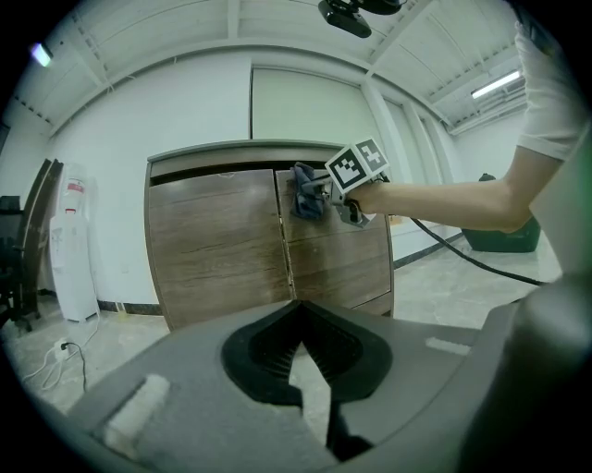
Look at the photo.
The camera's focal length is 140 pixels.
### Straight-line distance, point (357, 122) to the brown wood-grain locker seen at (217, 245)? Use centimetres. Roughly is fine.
186 centimeters.

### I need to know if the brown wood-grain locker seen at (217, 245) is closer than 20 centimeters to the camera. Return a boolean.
False

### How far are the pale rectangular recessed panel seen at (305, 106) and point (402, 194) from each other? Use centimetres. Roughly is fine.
156 centimeters.

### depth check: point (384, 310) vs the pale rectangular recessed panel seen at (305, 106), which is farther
The pale rectangular recessed panel seen at (305, 106).

